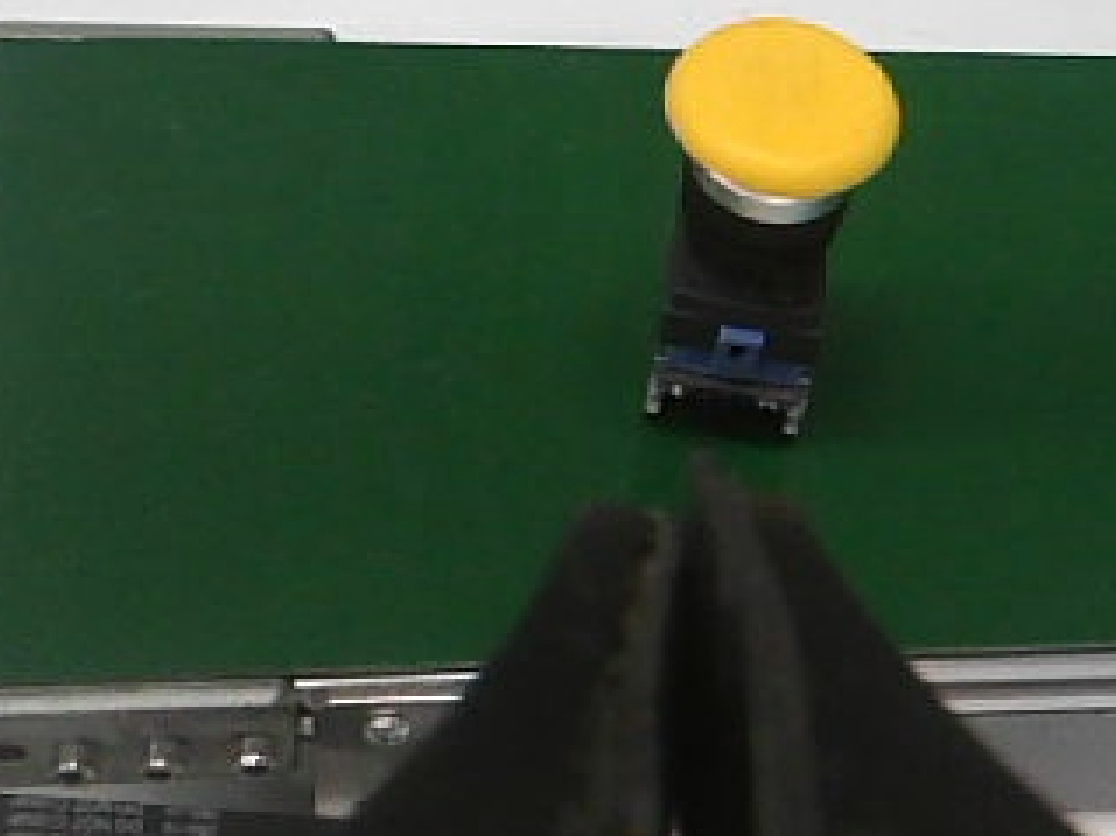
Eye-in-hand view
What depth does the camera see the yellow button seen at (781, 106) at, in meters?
The yellow button seen at (781, 106) lies at roughly 0.282 m from the camera.
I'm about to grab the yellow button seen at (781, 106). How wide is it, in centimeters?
The width of the yellow button seen at (781, 106) is 3.8 cm.
